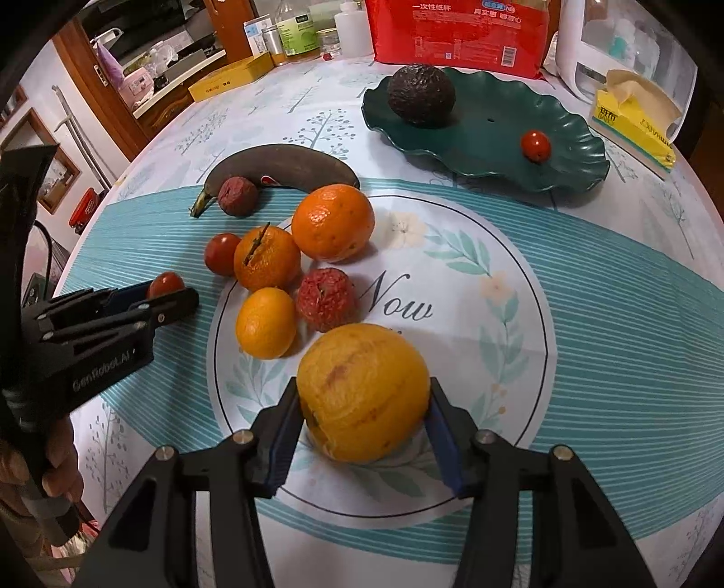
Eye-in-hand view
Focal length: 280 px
If the camera focused exactly on the avocado, would the yellow citrus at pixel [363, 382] be blurred because it lies in front of the focus or behind the focus? in front of the focus
Which of the yellow citrus or the avocado could a straight wire from the camera reach using the shorter length? the yellow citrus
